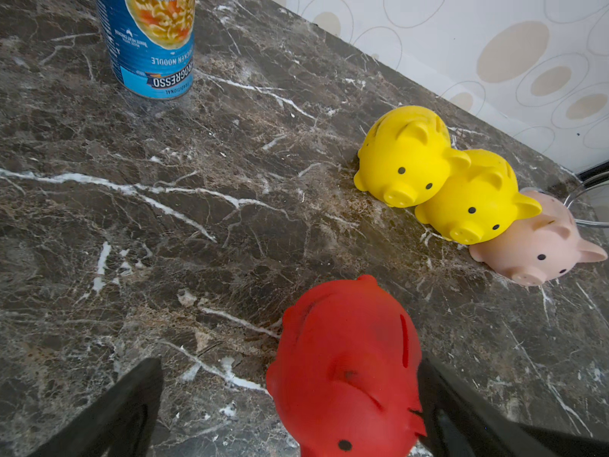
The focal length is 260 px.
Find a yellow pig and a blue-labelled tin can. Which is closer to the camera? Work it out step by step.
Yellow pig: pixel (408, 159), depth ≈ 27.3 cm
Blue-labelled tin can: pixel (147, 27), depth ≈ 22.0 cm
Depths: 22.0 < 27.3
Closer to the camera: blue-labelled tin can
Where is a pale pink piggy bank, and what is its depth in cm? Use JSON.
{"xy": [540, 246], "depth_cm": 30.4}
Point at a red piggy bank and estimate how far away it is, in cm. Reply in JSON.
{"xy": [342, 372], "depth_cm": 14.0}
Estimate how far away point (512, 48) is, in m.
0.478
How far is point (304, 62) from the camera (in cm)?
40.6
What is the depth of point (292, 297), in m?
0.261
